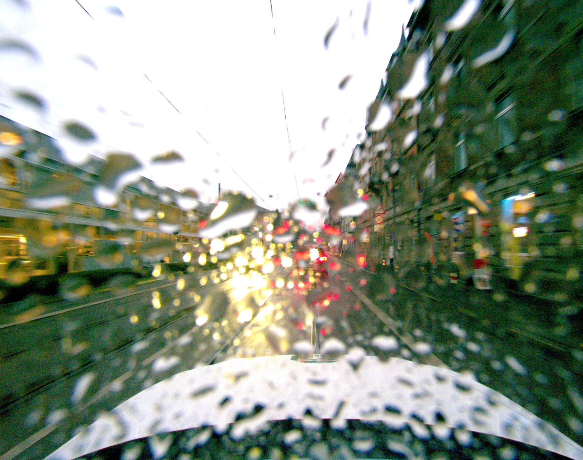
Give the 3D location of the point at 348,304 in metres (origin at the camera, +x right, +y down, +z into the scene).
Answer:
(1.62, 2.07, 7.65)

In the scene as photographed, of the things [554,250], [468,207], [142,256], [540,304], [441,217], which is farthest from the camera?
[142,256]

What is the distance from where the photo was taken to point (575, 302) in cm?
661

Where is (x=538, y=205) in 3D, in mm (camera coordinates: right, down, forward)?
(7314, -701, 7881)

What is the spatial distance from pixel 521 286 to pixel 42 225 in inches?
857

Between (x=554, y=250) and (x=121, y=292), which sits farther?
(x=121, y=292)

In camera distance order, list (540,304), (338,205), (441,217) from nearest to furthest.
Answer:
(540,304), (441,217), (338,205)

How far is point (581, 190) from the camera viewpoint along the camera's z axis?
22.3ft

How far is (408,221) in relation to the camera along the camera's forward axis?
1919 cm

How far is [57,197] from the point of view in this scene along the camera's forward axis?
15730 millimetres

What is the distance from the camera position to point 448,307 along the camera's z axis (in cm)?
781

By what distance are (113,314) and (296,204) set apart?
42.4ft

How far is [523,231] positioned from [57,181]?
21.6 metres

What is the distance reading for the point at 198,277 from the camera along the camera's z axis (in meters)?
16.0

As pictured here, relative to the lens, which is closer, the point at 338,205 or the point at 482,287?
the point at 482,287

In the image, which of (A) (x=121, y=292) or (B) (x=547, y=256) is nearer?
(B) (x=547, y=256)

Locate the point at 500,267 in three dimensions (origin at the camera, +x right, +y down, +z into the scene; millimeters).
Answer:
(7574, 1339, 9603)

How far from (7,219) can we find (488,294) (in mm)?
20365

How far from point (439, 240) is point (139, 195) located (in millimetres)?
21070

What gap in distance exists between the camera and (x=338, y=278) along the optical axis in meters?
14.8

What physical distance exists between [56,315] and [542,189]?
43.0 feet

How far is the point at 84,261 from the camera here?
1746 centimetres

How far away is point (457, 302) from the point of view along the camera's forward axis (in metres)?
7.61
